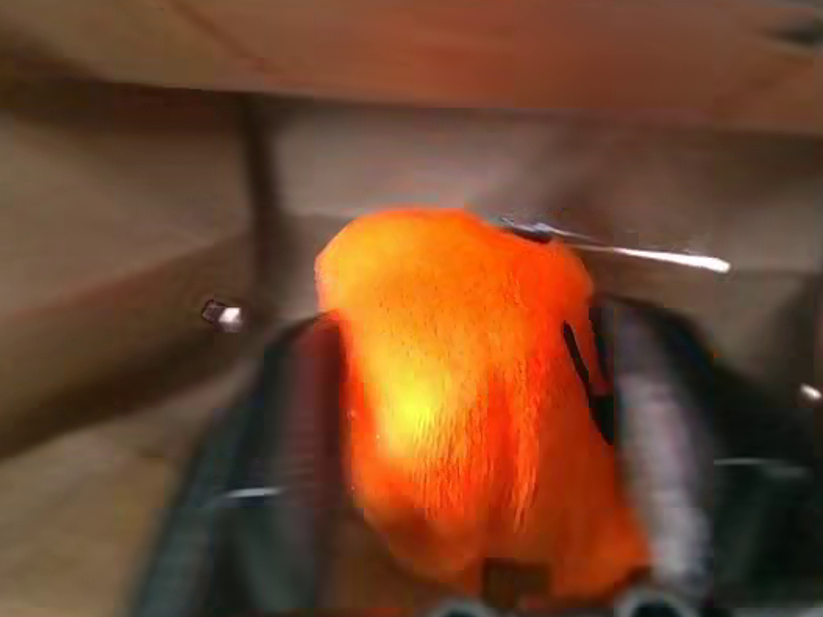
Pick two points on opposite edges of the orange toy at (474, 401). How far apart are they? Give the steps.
Actual size: about 6.1 cm
Edges: (435, 211), (508, 559)
Size in pixels = sqrt((508 - 435)^2 + (559 - 211)^2) = 356 px
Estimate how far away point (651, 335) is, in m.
0.095
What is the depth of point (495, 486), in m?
0.088
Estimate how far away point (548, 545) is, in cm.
9.1
